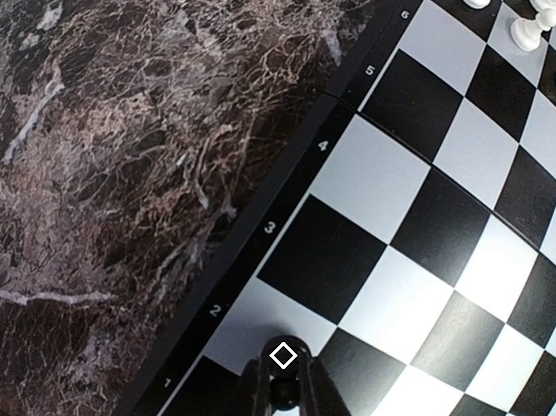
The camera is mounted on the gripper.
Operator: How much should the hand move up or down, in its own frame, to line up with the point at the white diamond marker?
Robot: 8mm up
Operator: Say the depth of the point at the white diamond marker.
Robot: 89mm
